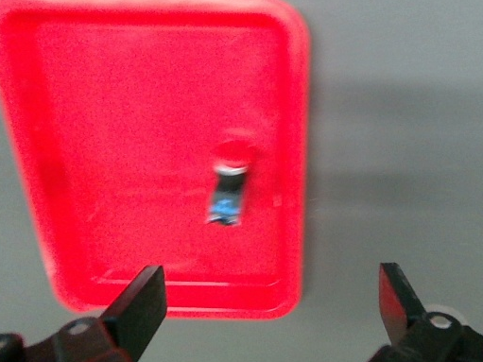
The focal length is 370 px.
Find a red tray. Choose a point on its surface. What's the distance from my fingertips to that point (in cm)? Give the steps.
Where the fingertips would meet: at (273, 288), depth ≈ 16.4 cm
Red tray: at (125, 91), depth ≈ 34.3 cm
Forward = object depth - fingertip depth = 34.3 - 16.4 = 17.9 cm
Right of the fingertips ≈ -15.1 cm
Down from the fingertips ≈ -11.7 cm
Distance = √(forward² + right² + down²) = √(17.9² + (-15.1)² + (-11.7)²) = 26.2 cm
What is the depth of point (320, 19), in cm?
32.2
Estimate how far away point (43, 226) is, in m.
0.365
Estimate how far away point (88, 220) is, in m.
0.394
